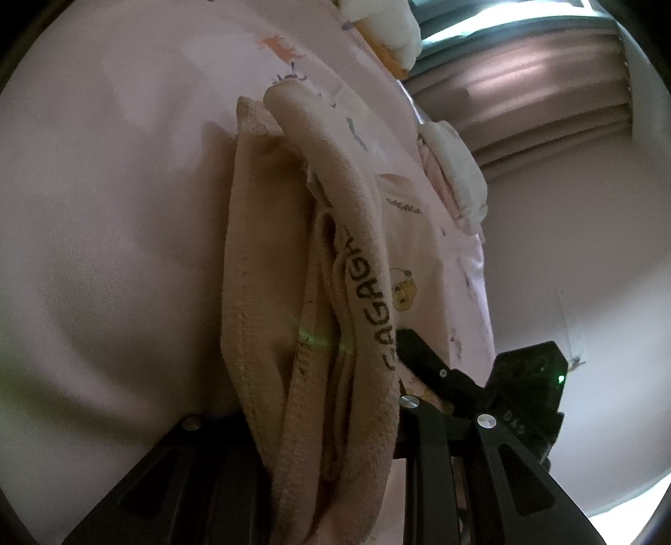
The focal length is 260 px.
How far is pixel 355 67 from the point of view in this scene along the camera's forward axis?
362 mm

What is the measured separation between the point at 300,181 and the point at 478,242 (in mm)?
929

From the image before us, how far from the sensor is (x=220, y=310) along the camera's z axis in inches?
3.36

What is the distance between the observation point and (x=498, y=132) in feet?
3.785

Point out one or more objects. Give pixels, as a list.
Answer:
- curtain [536,87]

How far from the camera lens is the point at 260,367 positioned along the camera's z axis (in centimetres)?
6.9

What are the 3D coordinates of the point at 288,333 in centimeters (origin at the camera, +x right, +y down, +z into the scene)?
(-1.4, 1.4, 7.6)

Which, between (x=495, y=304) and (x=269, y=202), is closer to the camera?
(x=269, y=202)

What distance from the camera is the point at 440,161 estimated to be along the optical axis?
0.520m

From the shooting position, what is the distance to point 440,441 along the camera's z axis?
0.199 ft

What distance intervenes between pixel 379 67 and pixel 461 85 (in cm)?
96.8

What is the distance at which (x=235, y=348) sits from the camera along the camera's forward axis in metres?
0.070

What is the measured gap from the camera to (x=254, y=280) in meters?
0.078

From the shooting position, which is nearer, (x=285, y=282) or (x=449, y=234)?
(x=285, y=282)

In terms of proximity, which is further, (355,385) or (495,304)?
(495,304)

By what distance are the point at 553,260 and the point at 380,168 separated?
1357 millimetres

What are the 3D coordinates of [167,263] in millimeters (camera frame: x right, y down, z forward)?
(-55, -7, 72)

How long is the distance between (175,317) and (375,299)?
6.2 cm
